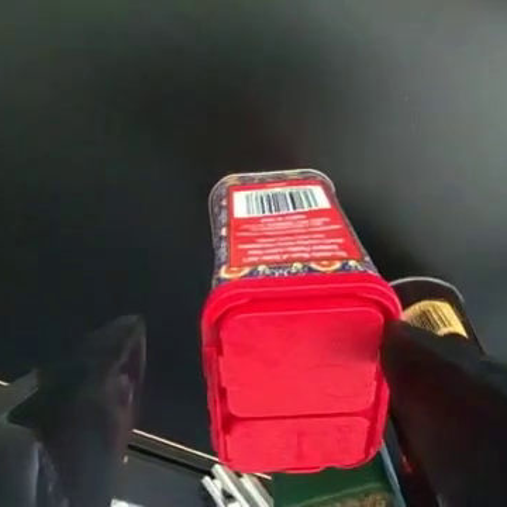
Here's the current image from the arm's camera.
1. What about the red spice container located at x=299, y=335, within 0.77 inches of the jaw tips?
yes
